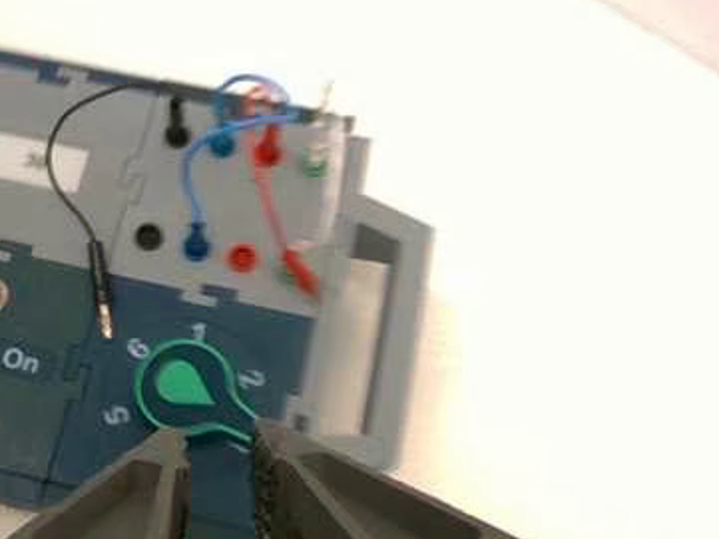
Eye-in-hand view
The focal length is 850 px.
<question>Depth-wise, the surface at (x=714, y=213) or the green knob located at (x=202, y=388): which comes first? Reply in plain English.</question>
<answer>The green knob located at (x=202, y=388) is closer.</answer>
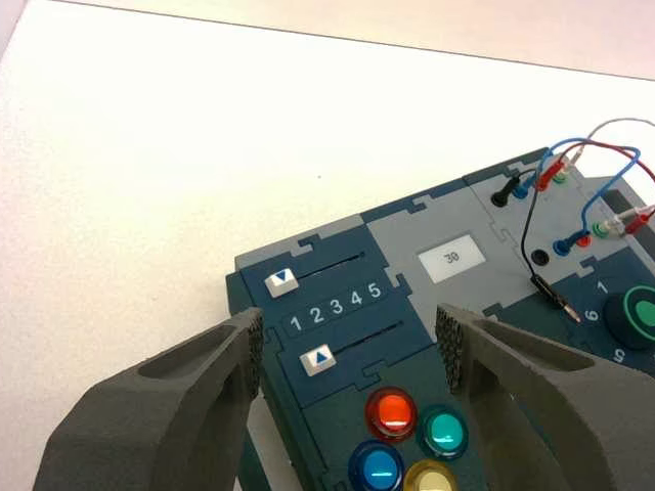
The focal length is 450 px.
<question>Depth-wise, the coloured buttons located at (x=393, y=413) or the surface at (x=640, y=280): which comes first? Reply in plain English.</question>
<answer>The coloured buttons located at (x=393, y=413) is closer.</answer>
